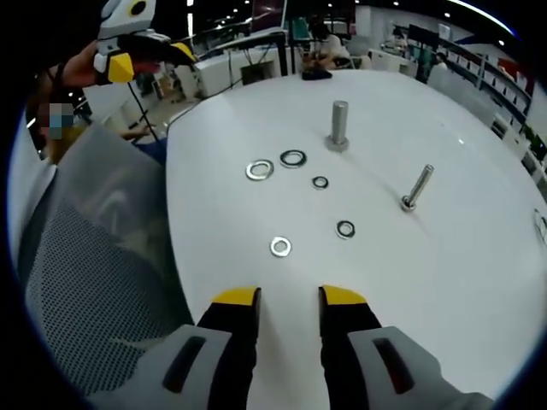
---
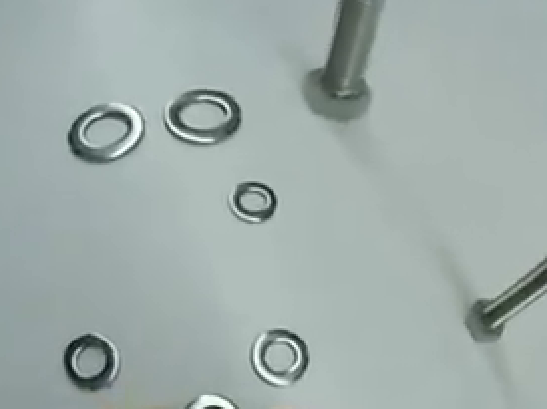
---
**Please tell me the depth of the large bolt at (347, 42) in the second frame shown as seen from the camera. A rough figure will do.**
Around 17 centimetres.

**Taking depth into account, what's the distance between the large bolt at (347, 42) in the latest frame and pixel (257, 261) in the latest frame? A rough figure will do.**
Around 10 centimetres.

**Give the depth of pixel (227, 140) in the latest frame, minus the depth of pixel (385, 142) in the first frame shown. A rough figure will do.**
-5 centimetres.

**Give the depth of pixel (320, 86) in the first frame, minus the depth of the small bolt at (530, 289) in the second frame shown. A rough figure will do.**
28 centimetres.

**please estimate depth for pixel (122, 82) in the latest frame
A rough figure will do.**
Around 20 centimetres.

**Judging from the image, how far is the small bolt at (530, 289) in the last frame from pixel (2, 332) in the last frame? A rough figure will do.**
Around 18 centimetres.

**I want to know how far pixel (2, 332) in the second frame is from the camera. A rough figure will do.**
Around 12 centimetres.

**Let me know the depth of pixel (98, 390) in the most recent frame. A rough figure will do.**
Around 11 centimetres.

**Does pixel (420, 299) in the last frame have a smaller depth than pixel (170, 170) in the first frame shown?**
Yep.

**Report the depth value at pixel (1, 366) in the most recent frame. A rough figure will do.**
Around 11 centimetres.

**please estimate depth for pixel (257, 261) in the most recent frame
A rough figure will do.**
Around 15 centimetres.

